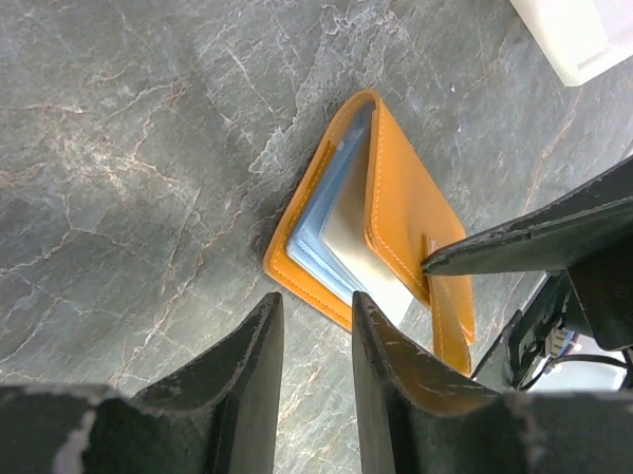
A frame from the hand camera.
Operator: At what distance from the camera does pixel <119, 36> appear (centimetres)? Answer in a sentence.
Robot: Seen from the camera, pixel <119, 36> lies at a depth of 12.3 centimetres.
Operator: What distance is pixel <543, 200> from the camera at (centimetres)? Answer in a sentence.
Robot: Relative to the camera, pixel <543, 200> sits at a depth of 36.5 centimetres.
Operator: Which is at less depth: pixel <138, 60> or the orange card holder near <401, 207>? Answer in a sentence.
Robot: Of pixel <138, 60> and the orange card holder near <401, 207>, the shallower in depth is pixel <138, 60>.
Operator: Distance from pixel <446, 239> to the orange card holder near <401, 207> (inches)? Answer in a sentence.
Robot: In the real scene, the orange card holder near <401, 207> and pixel <446, 239> are separated by 1.9 inches, point to point.
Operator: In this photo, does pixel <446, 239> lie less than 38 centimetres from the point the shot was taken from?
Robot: Yes.
